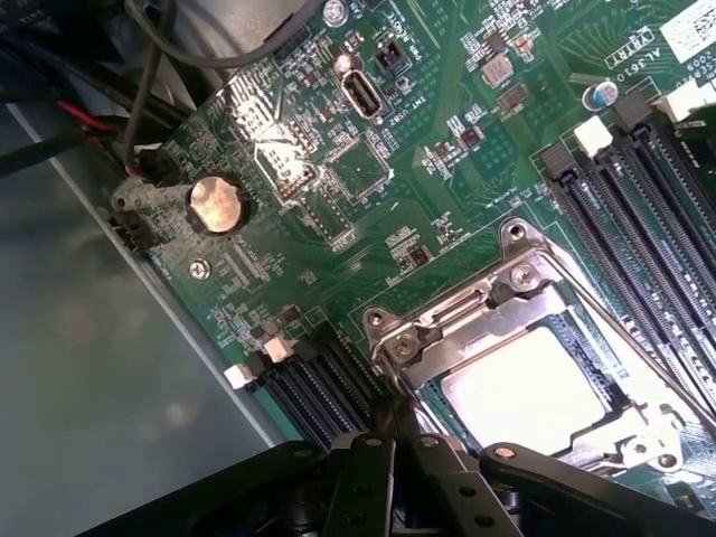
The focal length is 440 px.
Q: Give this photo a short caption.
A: Gripper above computer hardware
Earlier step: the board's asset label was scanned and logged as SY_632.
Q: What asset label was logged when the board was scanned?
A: The logged asset label was SY_632.
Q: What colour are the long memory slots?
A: Mostly black
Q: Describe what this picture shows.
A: A black robotic gripper is positioned over a green circuit board with a metal-framed processor socket, black memory slots and a round coin battery.
Q: distance from camera to point x=572, y=443 (cm)?
A: It's about 14.9 centimetres away.
